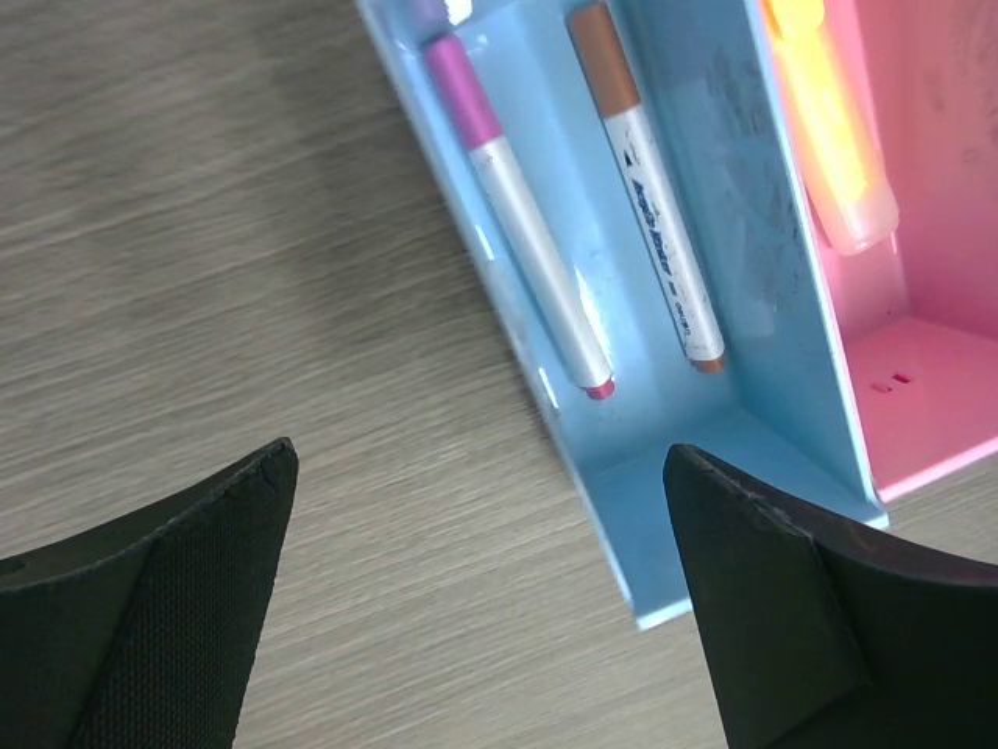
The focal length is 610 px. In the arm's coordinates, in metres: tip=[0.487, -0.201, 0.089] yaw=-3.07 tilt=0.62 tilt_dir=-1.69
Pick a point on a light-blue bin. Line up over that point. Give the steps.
Light-blue bin: at (777, 414)
Where the gripper would land: (461, 376)
Error right in the image ≈ 0.100 m
Error up in the image ≈ -0.006 m
Image right, in the arm's axes = (cos(yaw), sin(yaw)) = (cos(-3.07), sin(-3.07)) = (-0.997, -0.072)
Image up, in the arm's axes = (-sin(yaw), cos(yaw)) = (0.072, -0.997)
Move = error right × image right + error up × image up = 0.100 × (-0.997, -0.072) + (-0.006) × (0.072, -0.997) = (-0.100, -0.001) m
New position = tip + move = (0.487, -0.201) + (-0.100, -0.001) = (0.387, -0.202) m
Distance to move = √((-0.100)² + (-0.001)²) = 0.100 m
Lined up before moving (within 0.02 m)? 0.100 ≥ 0.02, so no
